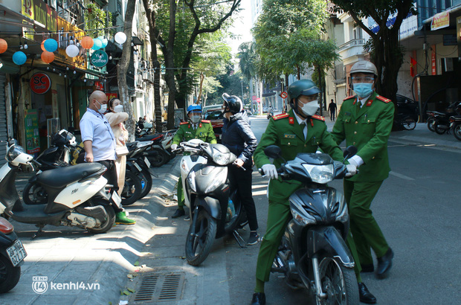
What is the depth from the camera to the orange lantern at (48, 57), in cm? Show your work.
Edge pixels: (40, 57), (54, 57)
Physical size parallel to the image plane ≈ 33.2 cm
Size in the image = 54 - 40 = 14 px
Focal length ≈ 470 px
Depth = focal length * physical size / size in the image = 470 * 33.2 / 14 = 1114.6 cm
